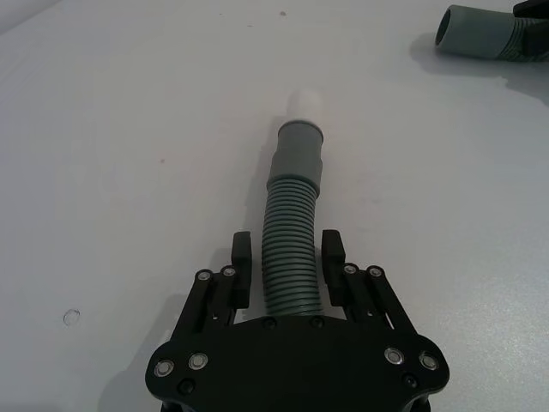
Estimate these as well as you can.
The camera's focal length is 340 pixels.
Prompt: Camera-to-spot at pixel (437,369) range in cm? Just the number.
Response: 8.1

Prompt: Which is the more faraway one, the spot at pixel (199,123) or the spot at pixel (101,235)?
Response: spot at pixel (199,123)

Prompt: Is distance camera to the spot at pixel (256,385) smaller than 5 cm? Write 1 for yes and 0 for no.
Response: 0

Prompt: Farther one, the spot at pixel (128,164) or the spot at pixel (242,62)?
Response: spot at pixel (242,62)

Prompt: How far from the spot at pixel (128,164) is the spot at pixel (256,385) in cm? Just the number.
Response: 15.0

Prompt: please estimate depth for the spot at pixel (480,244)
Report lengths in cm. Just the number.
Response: 15.3

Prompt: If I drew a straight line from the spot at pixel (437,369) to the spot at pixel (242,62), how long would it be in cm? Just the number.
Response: 21.7

